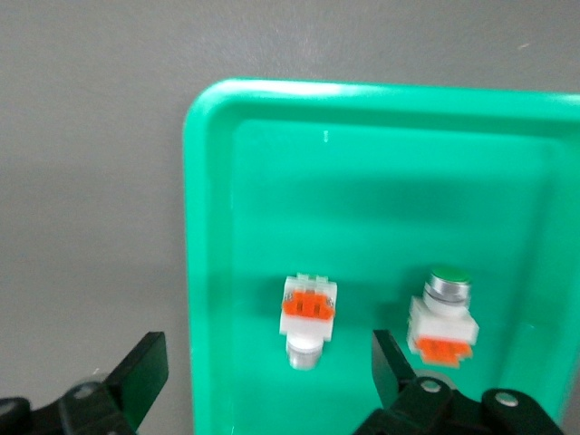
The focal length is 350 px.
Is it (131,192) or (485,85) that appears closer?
(485,85)

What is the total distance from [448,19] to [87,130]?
254 mm

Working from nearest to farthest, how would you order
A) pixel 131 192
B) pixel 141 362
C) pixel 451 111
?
pixel 141 362 → pixel 451 111 → pixel 131 192

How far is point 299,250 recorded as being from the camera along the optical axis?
0.851 feet

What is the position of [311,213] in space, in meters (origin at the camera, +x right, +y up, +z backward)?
(0.013, 0.006, -0.251)

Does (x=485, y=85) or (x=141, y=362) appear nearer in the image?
(x=141, y=362)

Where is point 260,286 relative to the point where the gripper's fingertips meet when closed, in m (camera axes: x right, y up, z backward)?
(-0.014, 0.012, -0.107)

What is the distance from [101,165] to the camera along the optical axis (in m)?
0.261

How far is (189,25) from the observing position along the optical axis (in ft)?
0.745

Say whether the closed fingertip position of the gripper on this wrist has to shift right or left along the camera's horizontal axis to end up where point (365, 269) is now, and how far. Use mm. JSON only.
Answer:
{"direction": "right", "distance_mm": 64}

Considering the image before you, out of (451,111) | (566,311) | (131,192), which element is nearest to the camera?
(451,111)

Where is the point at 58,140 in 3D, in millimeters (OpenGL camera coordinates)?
(-175, 60, -260)

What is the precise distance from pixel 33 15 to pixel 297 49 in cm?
18.2

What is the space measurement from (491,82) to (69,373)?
41.4 cm

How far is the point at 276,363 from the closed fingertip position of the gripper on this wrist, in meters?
0.136

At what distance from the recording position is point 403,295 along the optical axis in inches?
10.23

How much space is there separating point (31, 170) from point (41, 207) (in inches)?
1.14

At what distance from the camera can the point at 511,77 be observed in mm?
213

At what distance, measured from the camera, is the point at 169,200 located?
262mm

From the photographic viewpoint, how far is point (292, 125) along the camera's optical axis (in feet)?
0.773

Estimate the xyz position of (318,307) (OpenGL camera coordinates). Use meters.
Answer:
(0.018, -0.059, -0.240)

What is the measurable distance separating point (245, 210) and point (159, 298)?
10.8cm

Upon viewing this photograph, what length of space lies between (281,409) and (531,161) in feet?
0.884

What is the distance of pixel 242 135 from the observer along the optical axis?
24.1 cm

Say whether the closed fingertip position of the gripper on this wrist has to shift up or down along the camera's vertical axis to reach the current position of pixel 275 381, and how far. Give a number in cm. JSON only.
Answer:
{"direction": "down", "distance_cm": 7.2}

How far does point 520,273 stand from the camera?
244 mm
